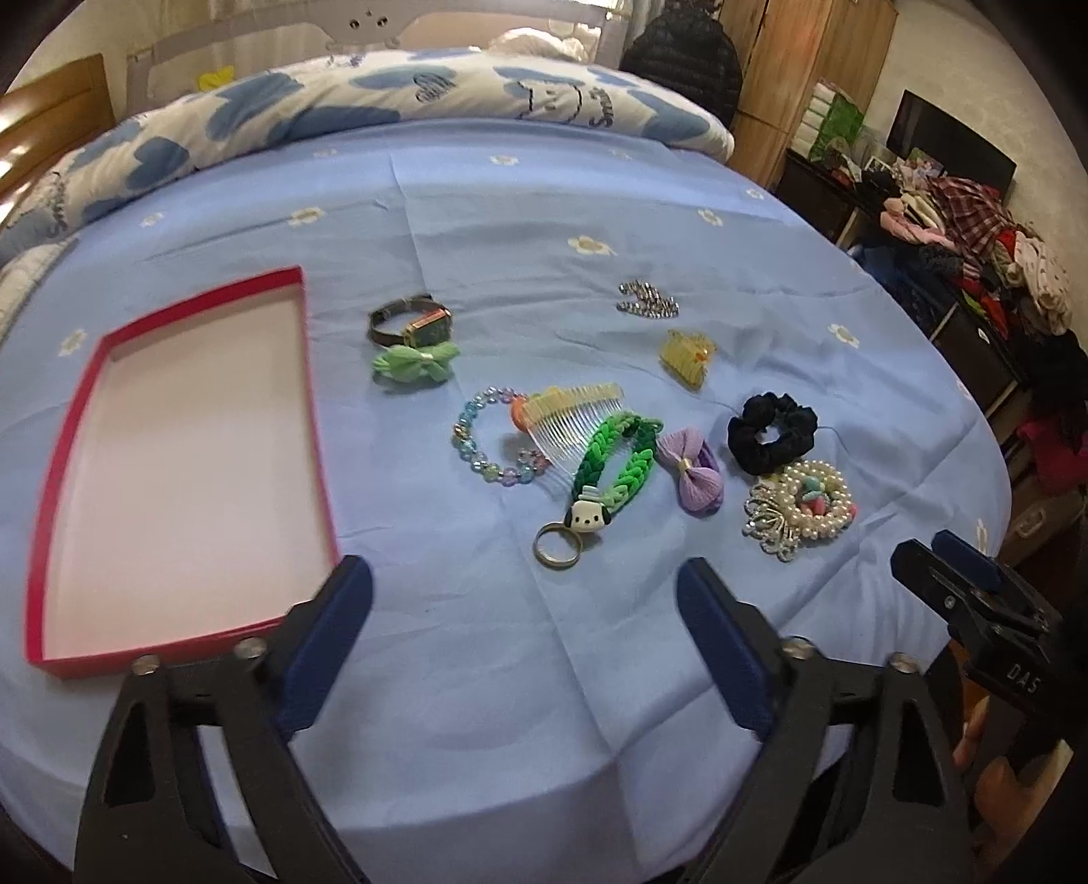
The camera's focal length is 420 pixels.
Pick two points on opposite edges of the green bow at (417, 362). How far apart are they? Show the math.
True size ~ 4.9 cm
Opposite edges: (372, 366), (450, 360)
Size in the image = sqrt((450 - 372)**2 + (366 - 360)**2) = 78 px
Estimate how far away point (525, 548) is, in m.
0.195
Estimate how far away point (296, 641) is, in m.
0.067
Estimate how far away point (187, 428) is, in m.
0.208
